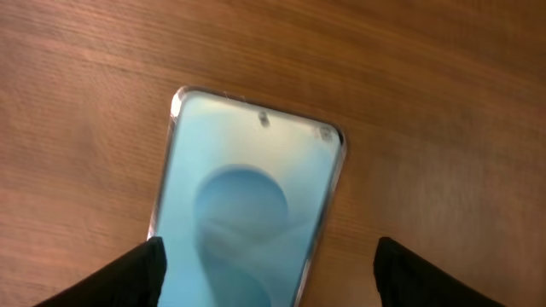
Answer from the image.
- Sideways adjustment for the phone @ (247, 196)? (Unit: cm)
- Just about 1.1 cm to the left.
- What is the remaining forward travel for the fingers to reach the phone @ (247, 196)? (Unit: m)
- Approx. 0.034 m.
